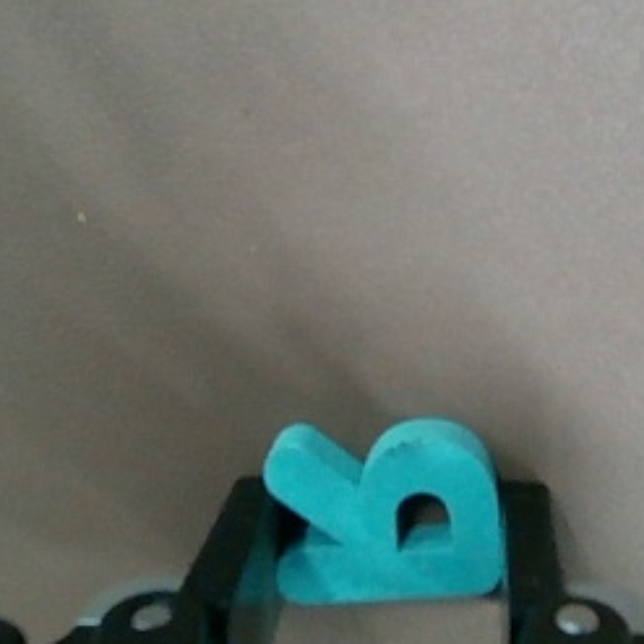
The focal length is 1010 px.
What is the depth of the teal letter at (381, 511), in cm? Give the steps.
Real size ≈ 3.0 cm
Opposite edges: (295, 515), (498, 506)
Size in the image = √((498 - 295)² + (515 - 506)²) = 203 px
Distance = focal length × real size / size in the image = 1010 × 3.0 / 203 = 14.9 cm
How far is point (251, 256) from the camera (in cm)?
14.9
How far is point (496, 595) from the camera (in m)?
0.156
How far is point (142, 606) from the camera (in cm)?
12.4
